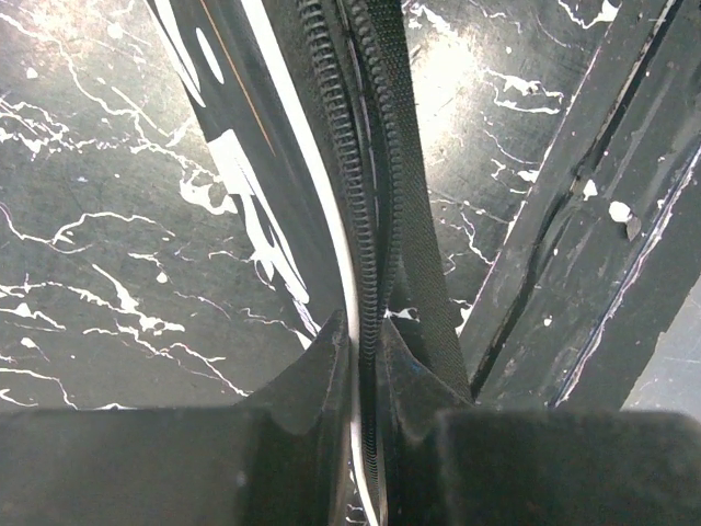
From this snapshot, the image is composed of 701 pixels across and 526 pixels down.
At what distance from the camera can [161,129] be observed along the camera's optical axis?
0.881 ft

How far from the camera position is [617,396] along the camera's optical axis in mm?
361

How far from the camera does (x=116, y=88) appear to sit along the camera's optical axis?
0.260 m

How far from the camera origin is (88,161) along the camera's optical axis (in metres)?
0.269

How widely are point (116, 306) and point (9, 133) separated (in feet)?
0.359

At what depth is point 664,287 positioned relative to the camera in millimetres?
339

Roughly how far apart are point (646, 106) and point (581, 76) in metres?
0.054

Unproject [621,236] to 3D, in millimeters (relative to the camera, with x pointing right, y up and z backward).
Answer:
(191, 19, -325)

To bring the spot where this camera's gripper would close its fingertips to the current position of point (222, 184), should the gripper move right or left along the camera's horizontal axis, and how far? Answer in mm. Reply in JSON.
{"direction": "left", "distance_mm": 78}

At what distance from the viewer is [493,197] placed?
0.304 metres

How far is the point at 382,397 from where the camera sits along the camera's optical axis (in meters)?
0.087

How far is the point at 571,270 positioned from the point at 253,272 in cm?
21.9

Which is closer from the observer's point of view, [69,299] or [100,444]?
[100,444]

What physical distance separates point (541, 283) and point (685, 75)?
16.3 centimetres

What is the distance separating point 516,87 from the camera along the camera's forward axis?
286 mm

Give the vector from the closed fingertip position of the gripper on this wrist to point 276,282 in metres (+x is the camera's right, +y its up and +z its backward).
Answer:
(-0.050, 0.007, -0.152)

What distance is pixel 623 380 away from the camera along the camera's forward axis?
0.358 meters

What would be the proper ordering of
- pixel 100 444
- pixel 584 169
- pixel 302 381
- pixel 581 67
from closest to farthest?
pixel 100 444, pixel 302 381, pixel 581 67, pixel 584 169

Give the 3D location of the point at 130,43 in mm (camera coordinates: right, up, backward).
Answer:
(-116, 116, -255)

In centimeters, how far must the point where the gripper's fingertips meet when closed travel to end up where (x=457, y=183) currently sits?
17.6

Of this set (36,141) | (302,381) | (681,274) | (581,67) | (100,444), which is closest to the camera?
(100,444)

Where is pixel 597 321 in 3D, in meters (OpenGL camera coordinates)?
(0.183, -0.043, -0.342)

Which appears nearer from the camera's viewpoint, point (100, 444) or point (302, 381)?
point (100, 444)

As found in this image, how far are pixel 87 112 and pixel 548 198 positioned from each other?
0.282 metres

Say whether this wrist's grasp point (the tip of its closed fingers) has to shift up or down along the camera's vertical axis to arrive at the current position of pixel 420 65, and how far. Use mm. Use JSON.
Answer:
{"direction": "up", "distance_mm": 134}

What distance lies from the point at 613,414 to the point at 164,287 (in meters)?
0.293

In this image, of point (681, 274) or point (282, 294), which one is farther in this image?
point (681, 274)
